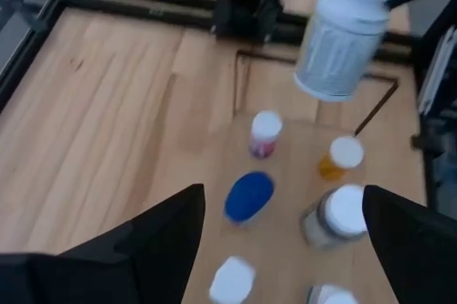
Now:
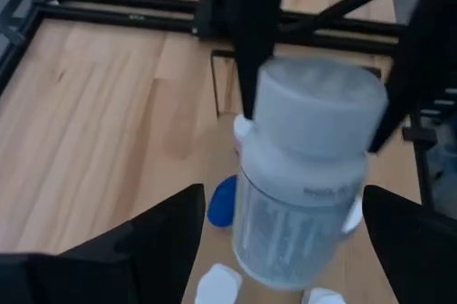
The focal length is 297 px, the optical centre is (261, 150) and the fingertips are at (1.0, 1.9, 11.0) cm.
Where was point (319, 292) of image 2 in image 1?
[329, 289]
